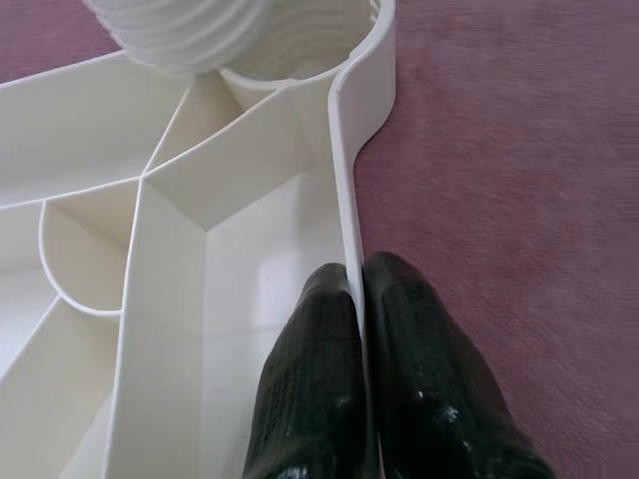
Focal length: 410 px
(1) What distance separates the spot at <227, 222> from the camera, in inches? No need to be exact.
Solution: About 6 inches.
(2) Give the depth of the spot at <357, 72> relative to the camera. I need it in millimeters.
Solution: About 114 millimeters.
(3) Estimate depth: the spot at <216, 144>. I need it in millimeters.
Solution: About 128 millimeters.
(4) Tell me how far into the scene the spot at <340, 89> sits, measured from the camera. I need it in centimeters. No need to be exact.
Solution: About 11 centimeters.
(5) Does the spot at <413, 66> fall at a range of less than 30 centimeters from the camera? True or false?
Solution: True.
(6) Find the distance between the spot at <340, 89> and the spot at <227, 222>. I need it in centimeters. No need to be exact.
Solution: About 7 centimeters.
